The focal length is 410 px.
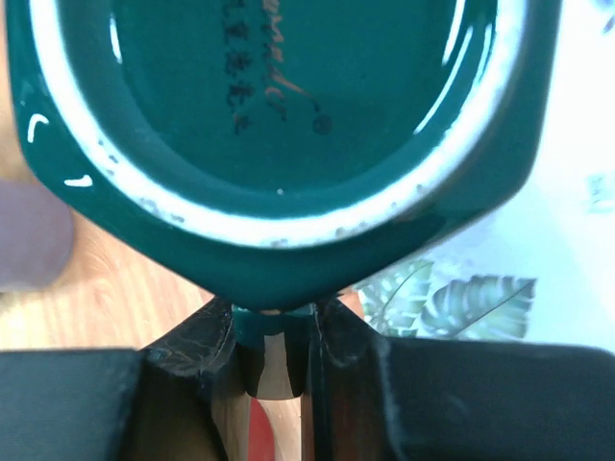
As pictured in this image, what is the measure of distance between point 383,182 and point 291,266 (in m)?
0.020

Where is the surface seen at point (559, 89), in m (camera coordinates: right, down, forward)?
(0.144, -0.081, 0.245)

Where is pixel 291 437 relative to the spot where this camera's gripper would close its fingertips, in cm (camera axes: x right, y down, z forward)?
(0.7, 11.9, 12.3)

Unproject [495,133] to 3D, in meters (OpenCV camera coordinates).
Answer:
(0.029, -0.015, 0.066)

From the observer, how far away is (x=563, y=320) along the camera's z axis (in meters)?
0.236

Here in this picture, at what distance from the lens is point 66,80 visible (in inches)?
2.44

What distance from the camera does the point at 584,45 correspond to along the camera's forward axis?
244 mm

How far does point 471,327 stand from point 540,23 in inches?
8.29

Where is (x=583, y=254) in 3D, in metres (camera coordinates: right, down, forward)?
(0.150, 0.013, 0.236)

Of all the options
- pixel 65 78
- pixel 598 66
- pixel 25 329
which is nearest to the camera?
pixel 65 78

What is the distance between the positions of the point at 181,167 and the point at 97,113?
15 millimetres

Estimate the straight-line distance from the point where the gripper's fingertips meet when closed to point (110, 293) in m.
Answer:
0.216

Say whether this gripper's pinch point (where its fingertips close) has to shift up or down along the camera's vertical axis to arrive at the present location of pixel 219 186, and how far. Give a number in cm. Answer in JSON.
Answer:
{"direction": "up", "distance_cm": 2.4}

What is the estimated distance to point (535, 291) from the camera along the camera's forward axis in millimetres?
240

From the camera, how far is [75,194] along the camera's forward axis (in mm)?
67

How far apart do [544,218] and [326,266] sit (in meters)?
0.217

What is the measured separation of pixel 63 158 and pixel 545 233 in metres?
0.247

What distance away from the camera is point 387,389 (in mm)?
33

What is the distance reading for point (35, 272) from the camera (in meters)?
0.302

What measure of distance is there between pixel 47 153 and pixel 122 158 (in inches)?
0.58

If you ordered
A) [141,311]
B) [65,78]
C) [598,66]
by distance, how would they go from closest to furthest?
[65,78], [598,66], [141,311]

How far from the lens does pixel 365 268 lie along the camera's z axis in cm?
7.0

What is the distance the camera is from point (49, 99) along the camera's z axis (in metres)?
0.063

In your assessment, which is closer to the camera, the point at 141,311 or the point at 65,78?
the point at 65,78

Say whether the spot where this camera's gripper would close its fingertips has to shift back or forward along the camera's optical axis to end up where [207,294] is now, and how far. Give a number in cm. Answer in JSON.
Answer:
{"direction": "forward", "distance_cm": 14.5}

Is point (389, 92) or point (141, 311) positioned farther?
point (141, 311)
